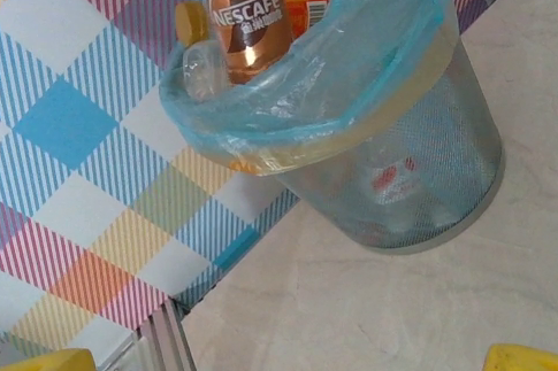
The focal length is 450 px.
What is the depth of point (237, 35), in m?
0.33
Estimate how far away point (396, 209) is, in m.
0.44
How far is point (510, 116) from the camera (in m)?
0.52
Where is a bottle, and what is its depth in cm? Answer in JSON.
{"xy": [249, 14], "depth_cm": 32.5}
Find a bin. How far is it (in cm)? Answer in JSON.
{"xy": [369, 121], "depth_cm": 33.7}
